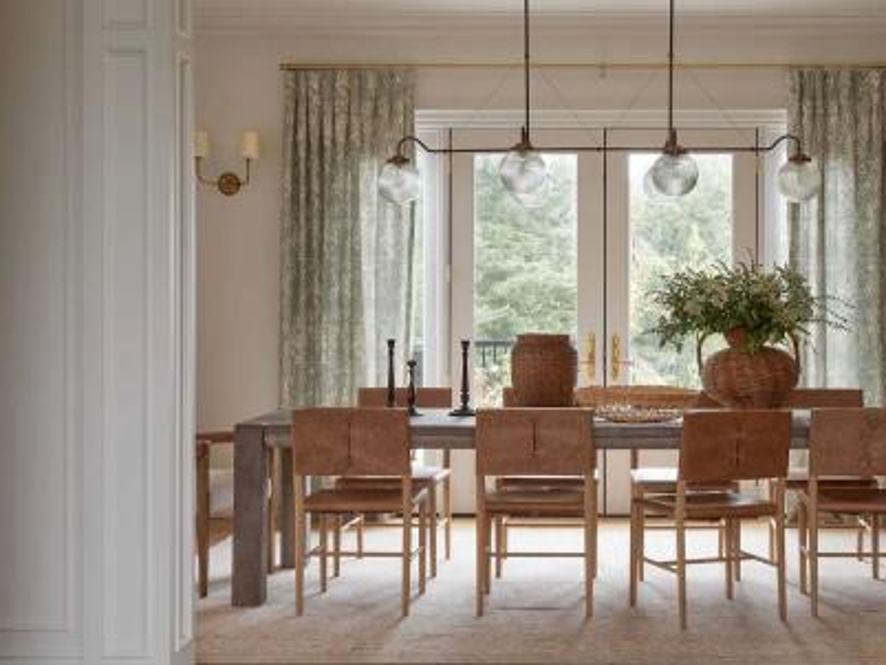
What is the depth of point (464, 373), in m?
5.531
